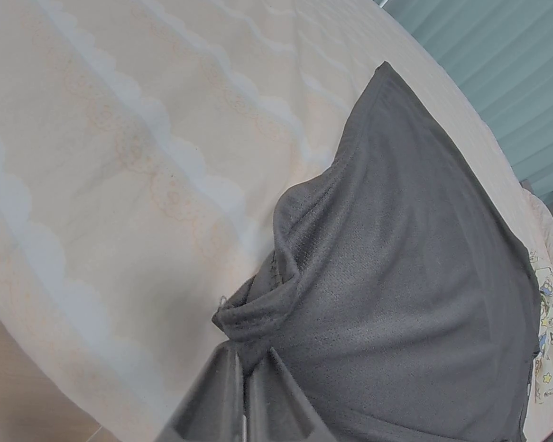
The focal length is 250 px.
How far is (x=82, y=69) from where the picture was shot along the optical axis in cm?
9.9

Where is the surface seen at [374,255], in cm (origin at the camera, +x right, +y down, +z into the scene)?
(6.0, 2.1, 14.8)

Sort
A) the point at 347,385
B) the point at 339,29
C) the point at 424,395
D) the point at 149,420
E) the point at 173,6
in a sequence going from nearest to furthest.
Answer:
the point at 149,420
the point at 347,385
the point at 424,395
the point at 173,6
the point at 339,29

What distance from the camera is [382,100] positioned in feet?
0.843

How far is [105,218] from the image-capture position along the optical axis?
85 mm

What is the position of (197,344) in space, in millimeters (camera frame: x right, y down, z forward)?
(-30, 49, 88)

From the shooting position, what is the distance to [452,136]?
408 mm

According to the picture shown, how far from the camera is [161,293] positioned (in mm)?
88

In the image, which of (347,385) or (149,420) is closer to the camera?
(149,420)

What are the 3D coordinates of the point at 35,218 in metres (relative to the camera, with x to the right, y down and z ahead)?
(-0.094, -0.001, 0.070)

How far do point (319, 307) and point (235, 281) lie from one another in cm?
4.3

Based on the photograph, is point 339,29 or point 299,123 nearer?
point 299,123

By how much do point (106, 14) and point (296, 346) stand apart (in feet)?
0.812

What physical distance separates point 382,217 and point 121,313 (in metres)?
0.163

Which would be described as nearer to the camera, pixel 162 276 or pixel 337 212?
pixel 162 276

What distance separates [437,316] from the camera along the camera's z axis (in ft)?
0.541

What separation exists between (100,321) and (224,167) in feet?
0.296

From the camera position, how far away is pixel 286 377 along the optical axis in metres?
0.069

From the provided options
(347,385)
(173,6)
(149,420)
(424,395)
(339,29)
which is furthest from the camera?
(339,29)

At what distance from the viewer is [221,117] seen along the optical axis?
135 mm

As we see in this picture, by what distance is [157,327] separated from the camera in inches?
3.26

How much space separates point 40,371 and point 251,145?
148 mm

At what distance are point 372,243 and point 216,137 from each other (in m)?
0.112
